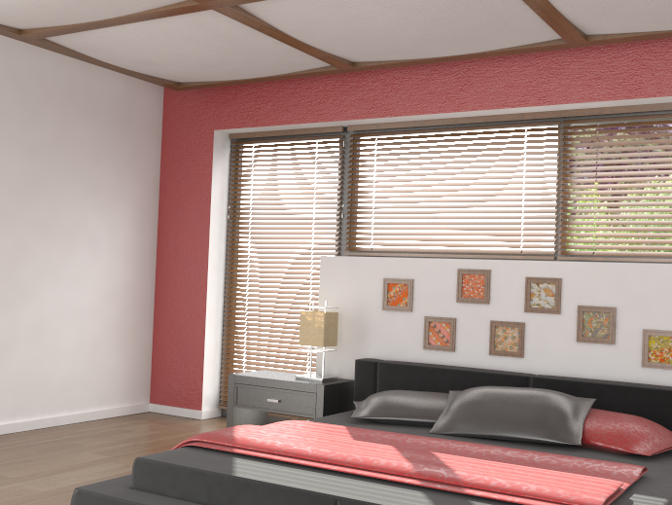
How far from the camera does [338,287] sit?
5.57 meters

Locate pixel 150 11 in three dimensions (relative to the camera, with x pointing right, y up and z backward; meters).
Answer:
(-0.94, 1.23, -4.35)

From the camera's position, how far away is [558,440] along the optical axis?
400 centimetres

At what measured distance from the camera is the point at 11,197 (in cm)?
528

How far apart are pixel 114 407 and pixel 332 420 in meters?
2.26

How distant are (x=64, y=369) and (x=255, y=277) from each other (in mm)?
1472

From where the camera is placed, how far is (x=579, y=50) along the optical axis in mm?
4994

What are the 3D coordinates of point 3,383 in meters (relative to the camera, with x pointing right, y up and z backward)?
(-2.07, -0.82, -5.24)

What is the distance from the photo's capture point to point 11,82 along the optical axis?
5265 millimetres

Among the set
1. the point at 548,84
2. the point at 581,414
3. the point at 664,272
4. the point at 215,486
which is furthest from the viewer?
the point at 548,84

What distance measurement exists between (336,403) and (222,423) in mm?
1199

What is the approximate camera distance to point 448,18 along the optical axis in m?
4.24

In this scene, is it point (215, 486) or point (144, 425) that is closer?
point (215, 486)

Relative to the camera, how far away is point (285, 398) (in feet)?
17.1

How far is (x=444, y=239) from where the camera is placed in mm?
5523

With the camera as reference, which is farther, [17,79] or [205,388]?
[205,388]

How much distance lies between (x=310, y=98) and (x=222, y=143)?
0.86 m

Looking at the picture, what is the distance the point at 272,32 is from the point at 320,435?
219 cm

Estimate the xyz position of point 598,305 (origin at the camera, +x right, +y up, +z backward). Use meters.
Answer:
(1.42, -0.29, -4.77)

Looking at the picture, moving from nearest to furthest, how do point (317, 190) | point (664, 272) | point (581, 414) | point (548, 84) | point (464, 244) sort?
point (581, 414) < point (664, 272) < point (548, 84) < point (464, 244) < point (317, 190)

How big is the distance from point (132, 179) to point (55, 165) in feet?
2.41

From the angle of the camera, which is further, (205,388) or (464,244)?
(205,388)

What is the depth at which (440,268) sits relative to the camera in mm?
5232
